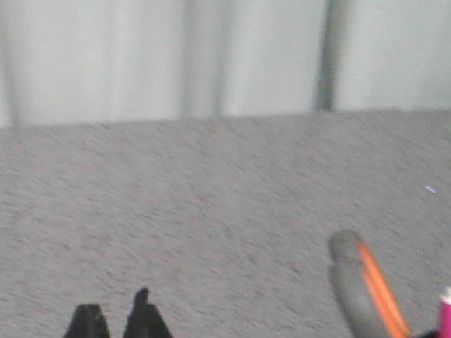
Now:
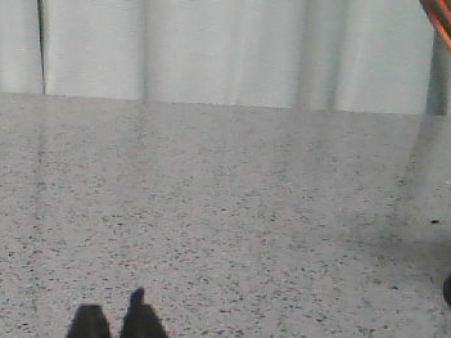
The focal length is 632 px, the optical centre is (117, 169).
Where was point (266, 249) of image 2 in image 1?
out of view
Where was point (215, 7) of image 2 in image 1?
[84, 15]
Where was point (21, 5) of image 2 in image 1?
out of view
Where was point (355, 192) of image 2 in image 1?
[249, 296]
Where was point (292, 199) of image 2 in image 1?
[185, 328]
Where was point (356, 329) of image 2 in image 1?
out of view
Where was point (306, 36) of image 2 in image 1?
[190, 36]
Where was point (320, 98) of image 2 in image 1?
[207, 96]
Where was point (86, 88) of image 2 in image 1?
out of view
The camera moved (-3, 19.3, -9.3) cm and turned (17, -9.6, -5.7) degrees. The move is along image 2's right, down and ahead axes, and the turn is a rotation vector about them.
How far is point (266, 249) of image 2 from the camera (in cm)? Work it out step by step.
Match in image 1: out of view, so can't triangulate
Depth ≈ 35.6 cm
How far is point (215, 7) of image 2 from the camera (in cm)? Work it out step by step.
Match in image 1: (84, 15)
Lens distortion: small
Corrected for the turn = (84, 15) rotated by (-17, 9.6, 5.7) degrees = (196, 208)
Disparity in y = 208 - 7 = 201 px
Pixels from centre = 208 - 169 = 39 px
Depth = (focal length × move down - pixels from centre × move ahead) / disparity = (632 × 19.3 - 39 × (-9.3)) / 201 = (12197.6 - (-362.7)) / 201 = 12560.3 / 201 = 62.5 cm
